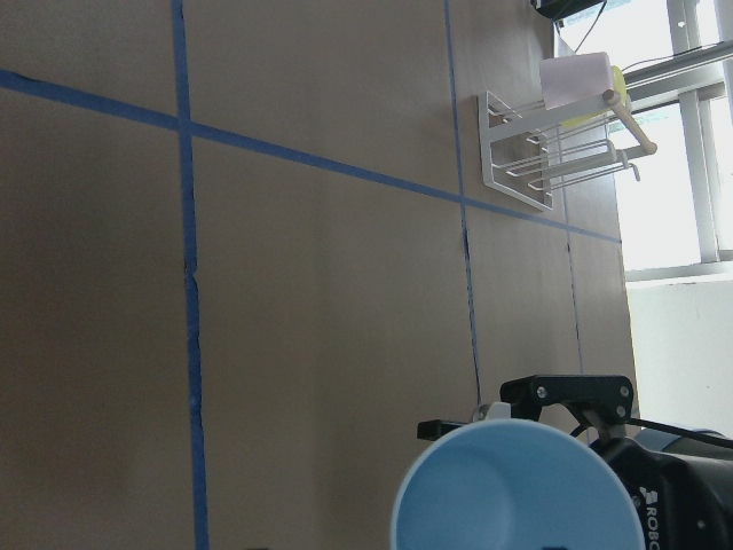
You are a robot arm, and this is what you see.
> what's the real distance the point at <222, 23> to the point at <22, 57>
~6 inches
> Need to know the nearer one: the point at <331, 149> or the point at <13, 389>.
The point at <13, 389>, I think.
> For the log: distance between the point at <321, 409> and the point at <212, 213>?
roughly 7 inches
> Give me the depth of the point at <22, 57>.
Its depth is about 11 inches.
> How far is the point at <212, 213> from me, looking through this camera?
15 inches from the camera.
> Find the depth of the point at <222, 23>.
Roughly 16 inches from the viewpoint.
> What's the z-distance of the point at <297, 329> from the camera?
17 inches or so.
